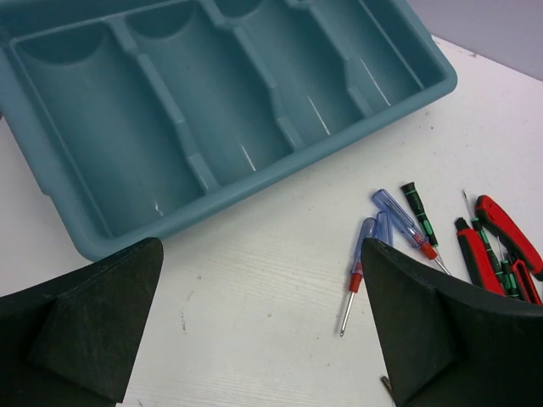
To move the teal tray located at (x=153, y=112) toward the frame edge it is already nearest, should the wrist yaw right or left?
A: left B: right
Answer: B
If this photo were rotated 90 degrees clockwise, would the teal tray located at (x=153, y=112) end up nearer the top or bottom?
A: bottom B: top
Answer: B
